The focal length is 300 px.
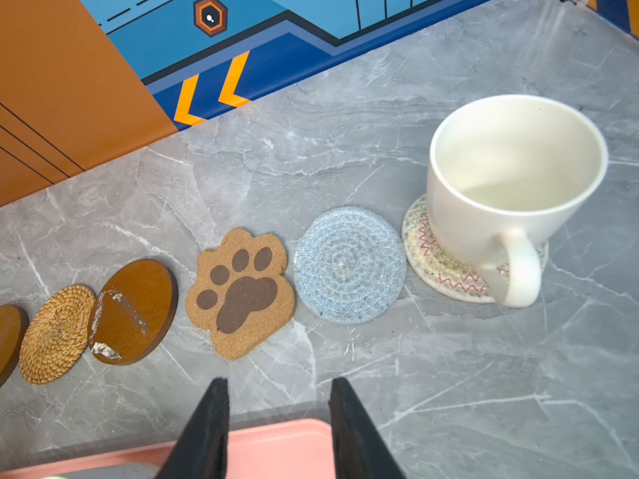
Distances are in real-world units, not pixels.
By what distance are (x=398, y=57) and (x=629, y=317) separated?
13.42 inches

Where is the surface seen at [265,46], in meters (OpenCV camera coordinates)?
(-0.079, -0.261, 0.408)

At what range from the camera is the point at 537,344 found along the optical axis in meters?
0.235

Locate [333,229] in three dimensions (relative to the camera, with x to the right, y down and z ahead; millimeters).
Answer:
(12, -10, 302)

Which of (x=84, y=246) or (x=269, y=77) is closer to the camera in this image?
(x=84, y=246)

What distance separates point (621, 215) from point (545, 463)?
0.181 meters

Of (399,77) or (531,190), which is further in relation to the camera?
(399,77)

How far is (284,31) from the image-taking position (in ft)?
1.310

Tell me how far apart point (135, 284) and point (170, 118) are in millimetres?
277

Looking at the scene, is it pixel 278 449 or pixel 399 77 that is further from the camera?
pixel 399 77

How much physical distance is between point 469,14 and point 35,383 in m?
0.678

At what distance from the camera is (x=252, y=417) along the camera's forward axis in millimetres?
250

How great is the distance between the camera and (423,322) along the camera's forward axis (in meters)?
0.255

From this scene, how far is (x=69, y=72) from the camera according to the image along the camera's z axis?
0.367 meters

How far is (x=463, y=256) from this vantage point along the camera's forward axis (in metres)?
0.226

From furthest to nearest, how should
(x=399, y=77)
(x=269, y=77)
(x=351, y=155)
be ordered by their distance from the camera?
(x=269, y=77)
(x=399, y=77)
(x=351, y=155)

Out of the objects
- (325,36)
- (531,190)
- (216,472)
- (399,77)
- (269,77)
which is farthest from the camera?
(269,77)

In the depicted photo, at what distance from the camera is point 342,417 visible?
79 mm

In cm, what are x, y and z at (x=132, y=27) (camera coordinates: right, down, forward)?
(-24.2, -25.9, 34.7)

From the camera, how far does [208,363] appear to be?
0.277m

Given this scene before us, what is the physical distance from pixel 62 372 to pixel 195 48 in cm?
41.2

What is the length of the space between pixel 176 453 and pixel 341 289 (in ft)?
0.706

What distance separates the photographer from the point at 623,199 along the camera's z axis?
0.870 feet
